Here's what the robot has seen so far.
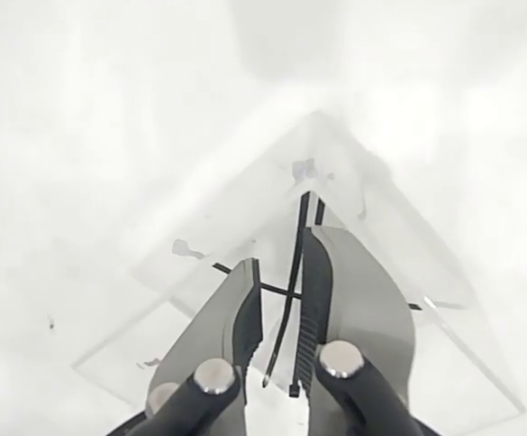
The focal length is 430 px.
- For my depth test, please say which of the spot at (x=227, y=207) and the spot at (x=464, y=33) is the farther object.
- the spot at (x=227, y=207)
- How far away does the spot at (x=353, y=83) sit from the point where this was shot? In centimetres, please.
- 11.0cm
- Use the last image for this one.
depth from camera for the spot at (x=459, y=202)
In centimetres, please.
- 12.2cm
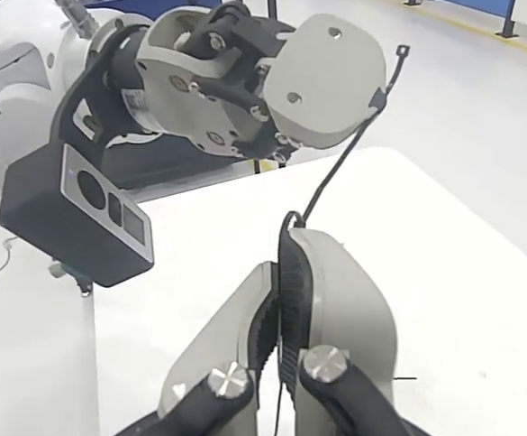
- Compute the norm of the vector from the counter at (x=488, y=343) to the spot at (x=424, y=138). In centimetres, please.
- 197.9cm
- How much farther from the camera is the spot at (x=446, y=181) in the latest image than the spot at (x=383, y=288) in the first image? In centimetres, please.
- 184.8cm
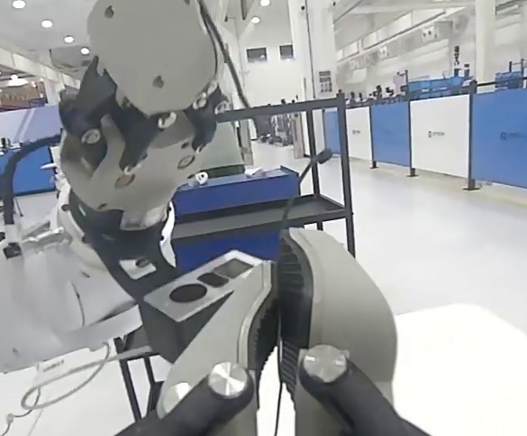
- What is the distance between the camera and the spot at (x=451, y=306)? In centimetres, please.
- 82.8cm
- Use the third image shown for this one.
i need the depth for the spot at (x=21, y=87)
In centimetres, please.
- 625.1cm
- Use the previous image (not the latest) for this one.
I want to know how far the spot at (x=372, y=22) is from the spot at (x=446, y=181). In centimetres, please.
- 255.7cm
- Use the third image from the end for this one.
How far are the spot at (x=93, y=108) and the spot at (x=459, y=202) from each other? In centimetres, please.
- 10.5cm
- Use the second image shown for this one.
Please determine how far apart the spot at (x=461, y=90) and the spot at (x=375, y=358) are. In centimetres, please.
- 299.0cm
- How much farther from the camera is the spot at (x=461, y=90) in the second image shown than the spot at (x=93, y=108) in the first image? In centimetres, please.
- 258.4cm
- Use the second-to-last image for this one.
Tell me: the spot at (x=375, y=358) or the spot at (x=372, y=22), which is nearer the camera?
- the spot at (x=375, y=358)
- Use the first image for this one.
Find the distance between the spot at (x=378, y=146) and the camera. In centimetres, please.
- 11.7cm
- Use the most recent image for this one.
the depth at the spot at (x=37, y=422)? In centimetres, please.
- 180.7cm
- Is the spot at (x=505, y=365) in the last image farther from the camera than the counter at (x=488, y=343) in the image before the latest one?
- yes
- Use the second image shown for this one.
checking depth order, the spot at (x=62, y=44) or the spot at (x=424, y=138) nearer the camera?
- the spot at (x=62, y=44)
